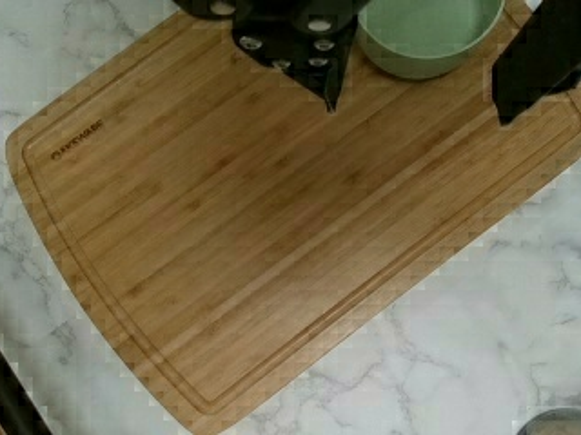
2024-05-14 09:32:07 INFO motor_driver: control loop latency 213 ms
Input: From where this photo was taken, how far away is pixel (x=57, y=80)? Tell me briefly.
Output: 18.9 inches.
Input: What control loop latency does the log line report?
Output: The log line reports a control loop latency of 213 ms.
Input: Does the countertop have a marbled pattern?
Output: Yes, it does.
Input: how far away is pixel (x=149, y=29) from the camera in this shot
Tell me briefly.
Output: About 18.9 inches.
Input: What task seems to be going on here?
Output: Possibly moving or reaching for a bowl
Input: Give me the depth of the board at (x=280, y=225). Tell me briefly.
Output: I'd estimate 17.3 inches.
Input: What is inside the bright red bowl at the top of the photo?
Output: The bowl at the top is light green, not red, and no contents can be seen in it.
